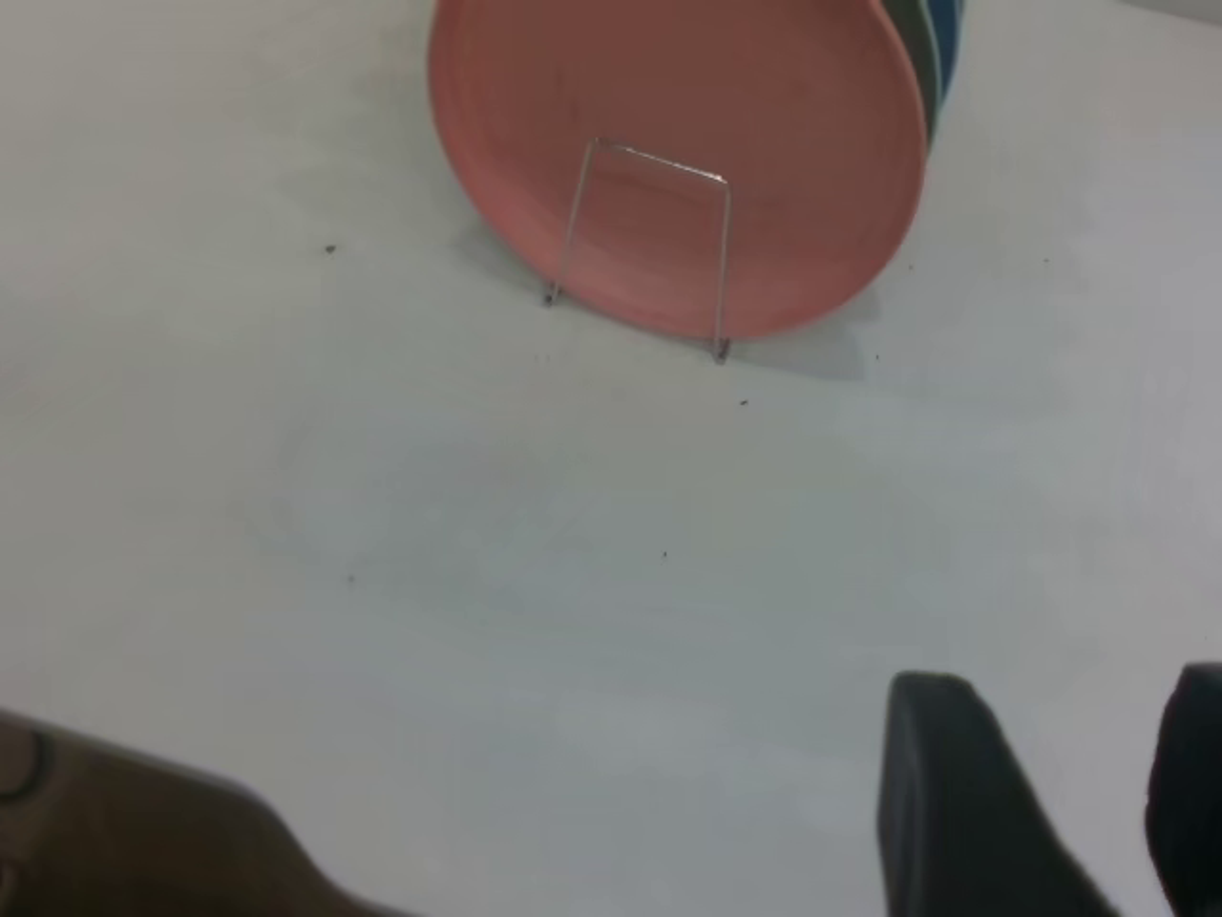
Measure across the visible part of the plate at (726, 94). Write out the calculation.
Physical size ~ 19.9 cm
Opposite edges: (459, 180), (923, 180)
Apparent size = 923 - 459 = 464 px
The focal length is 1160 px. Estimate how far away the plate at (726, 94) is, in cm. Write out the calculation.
Distance from the camera = focal length * physical size / apparent size = 1160 * 19.9 / 464 = 49.8 cm
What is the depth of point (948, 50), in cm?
47.2
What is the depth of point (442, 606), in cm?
45.1
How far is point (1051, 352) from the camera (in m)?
0.542
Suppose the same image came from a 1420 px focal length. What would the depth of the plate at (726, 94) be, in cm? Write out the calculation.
Distance from the camera = focal length * physical size / apparent size = 1420 * 19.9 / 464 = 60.9 cm
